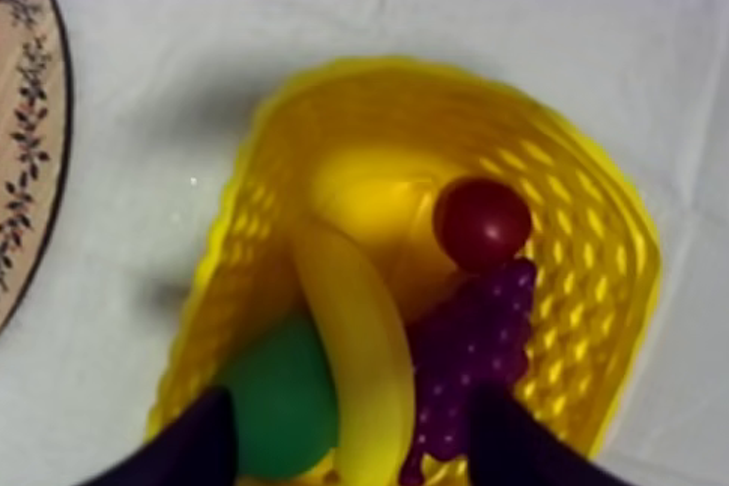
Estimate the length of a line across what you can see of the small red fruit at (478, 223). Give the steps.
True span ≈ 4.4 cm
Edge pixels: (448, 254), (512, 190)
Span in the image = sqrt((512 - 448)^2 + (254 - 190)^2) = 91 px
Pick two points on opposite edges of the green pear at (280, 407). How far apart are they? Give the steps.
True span ≈ 6.7 cm
Edge pixels: (264, 334), (296, 476)
Span in the image = sqrt((296 - 264)^2 + (476 - 334)^2) = 146 px
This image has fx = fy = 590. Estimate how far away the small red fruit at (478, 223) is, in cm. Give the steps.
Distance = focal length * true span / span in the image = 590 * 4.4 / 91 = 28.5 cm
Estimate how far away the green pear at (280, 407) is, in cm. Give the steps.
Distance = focal length * true span / span in the image = 590 * 6.7 / 146 = 27.1 cm
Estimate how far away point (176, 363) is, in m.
0.19
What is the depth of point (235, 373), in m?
0.25
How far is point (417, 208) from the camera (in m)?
0.30
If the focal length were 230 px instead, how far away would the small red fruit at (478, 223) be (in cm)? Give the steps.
Distance = focal length * true span / span in the image = 230 * 4.4 / 91 = 11.1 cm
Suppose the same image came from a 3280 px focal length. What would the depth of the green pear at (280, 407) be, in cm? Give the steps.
Distance = focal length * true span / span in the image = 3280 * 6.7 / 146 = 150.5 cm
